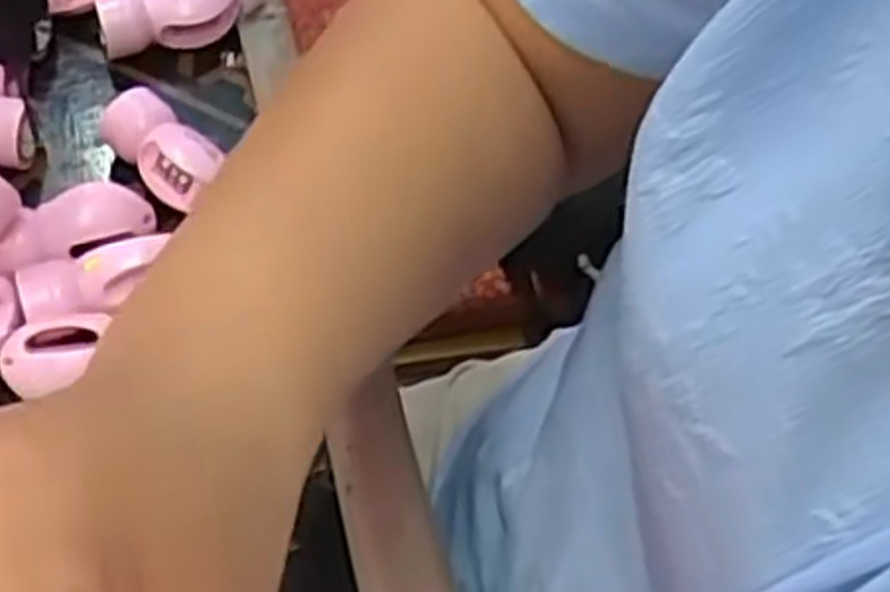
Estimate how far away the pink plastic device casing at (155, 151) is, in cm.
50.2
